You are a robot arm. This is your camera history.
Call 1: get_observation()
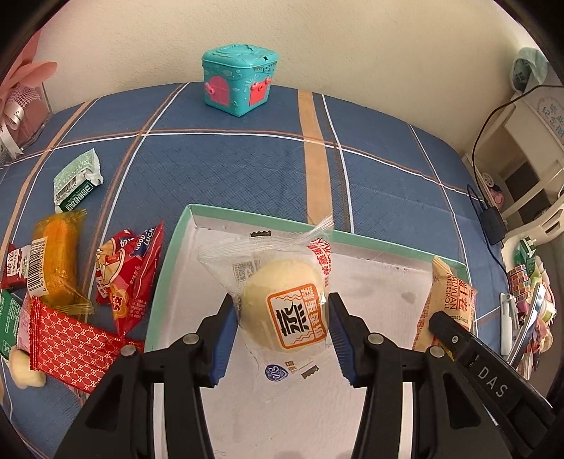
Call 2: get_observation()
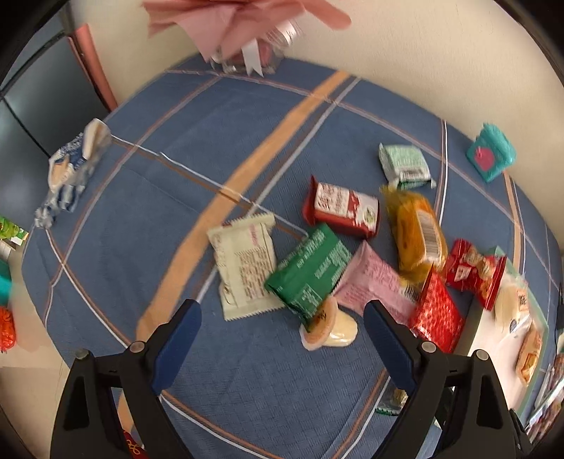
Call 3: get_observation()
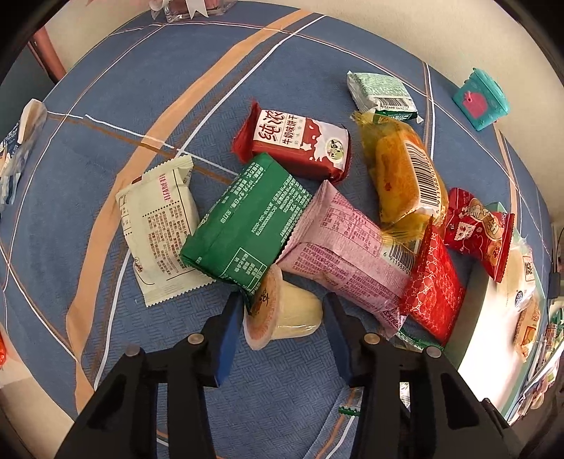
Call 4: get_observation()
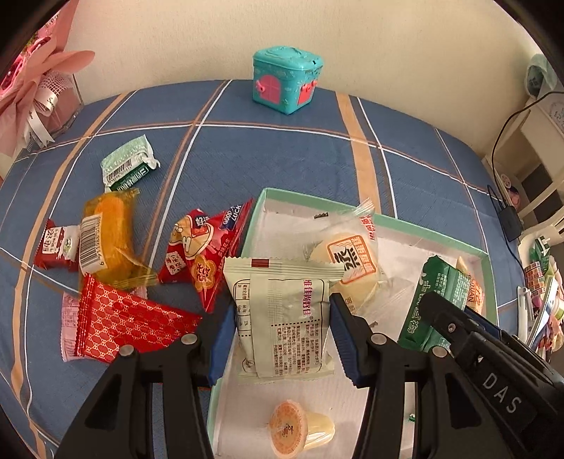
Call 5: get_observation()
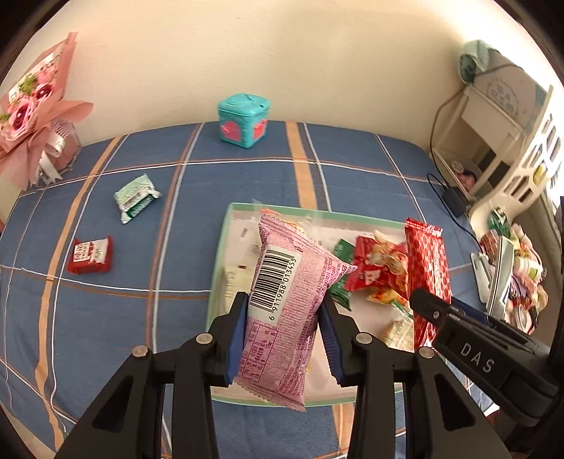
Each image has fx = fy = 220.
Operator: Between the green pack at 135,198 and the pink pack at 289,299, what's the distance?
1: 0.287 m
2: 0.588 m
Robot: 1: 0.287 m
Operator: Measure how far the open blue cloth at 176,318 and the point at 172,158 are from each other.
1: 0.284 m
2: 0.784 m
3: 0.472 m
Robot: 1: 0.284 m
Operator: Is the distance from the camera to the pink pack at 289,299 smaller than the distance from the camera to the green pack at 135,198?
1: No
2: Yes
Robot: 2: Yes
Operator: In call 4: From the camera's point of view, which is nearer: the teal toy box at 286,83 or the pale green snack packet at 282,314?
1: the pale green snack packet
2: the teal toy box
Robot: 1: the pale green snack packet
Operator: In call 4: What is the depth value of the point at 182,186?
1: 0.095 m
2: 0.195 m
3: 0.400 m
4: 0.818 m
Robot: 2: 0.195 m
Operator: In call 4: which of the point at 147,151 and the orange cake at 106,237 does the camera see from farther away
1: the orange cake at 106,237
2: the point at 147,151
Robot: 2: the point at 147,151
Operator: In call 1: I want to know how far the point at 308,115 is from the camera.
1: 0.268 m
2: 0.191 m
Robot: 1: 0.268 m
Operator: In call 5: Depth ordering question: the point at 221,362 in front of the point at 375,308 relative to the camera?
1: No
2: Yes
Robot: 2: Yes
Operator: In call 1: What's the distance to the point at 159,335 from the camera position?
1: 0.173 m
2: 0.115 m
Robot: 2: 0.115 m
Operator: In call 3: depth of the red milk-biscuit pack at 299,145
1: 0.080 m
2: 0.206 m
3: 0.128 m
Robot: 3: 0.128 m
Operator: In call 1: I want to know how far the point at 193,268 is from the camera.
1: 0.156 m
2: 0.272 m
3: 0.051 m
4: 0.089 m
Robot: 1: 0.156 m
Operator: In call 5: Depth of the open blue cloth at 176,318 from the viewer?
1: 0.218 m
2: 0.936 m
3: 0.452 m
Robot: 1: 0.218 m
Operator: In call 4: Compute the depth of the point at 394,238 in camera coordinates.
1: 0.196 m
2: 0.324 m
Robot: 1: 0.196 m
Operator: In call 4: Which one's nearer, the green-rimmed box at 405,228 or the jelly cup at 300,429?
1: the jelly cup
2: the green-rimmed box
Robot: 1: the jelly cup
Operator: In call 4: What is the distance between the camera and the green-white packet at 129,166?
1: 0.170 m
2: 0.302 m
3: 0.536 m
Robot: 1: 0.170 m
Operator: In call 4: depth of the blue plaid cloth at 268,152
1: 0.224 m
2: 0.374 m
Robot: 1: 0.224 m
